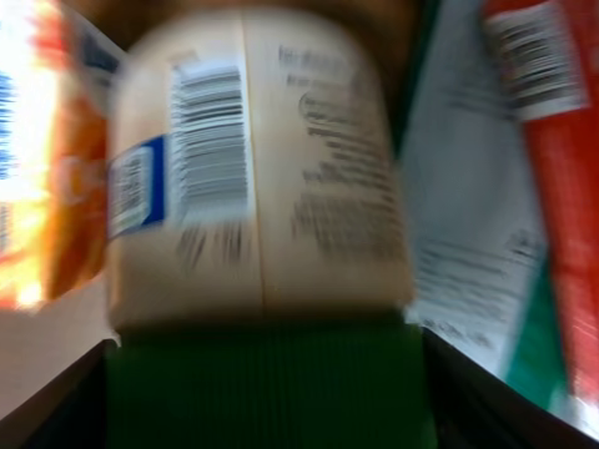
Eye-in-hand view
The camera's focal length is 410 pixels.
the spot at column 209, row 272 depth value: 6.8 cm
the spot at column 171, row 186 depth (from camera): 7.1 cm
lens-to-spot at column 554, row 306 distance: 13.5 cm
